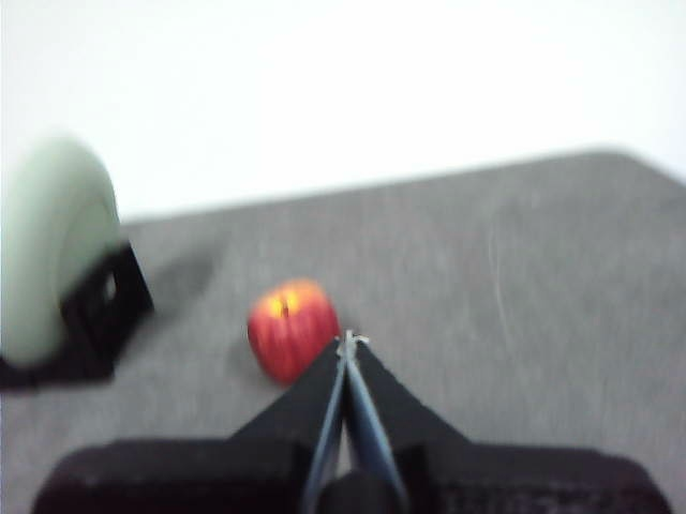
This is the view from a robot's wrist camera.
How far must I push the gripper forward so the fingertips line up with the apple?
20.7 cm
what's the forward distance to the pale green plate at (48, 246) from the fingertips along the gripper's axis
23.4 cm
How far do I need to slide sideways to line up with the pale green plate?
Left by 23.1 cm
